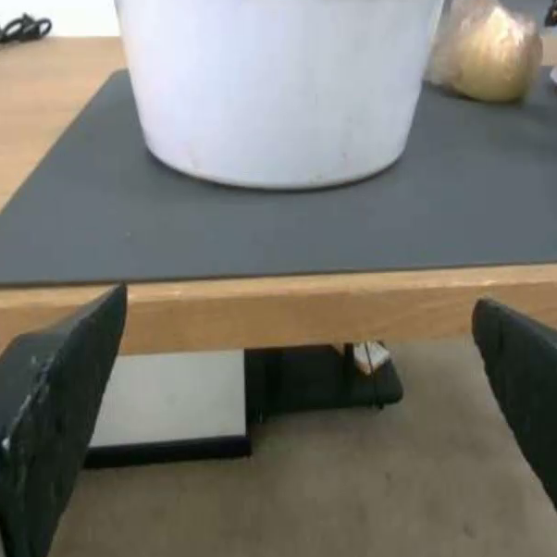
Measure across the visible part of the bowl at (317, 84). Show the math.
Physical size ≈ 17.8 cm
Edges: (131, 84), (421, 84)
Apparent size = 421 - 131 = 290 px
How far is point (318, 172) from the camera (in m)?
0.26
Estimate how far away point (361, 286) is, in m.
0.21
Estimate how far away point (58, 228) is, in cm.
23.7
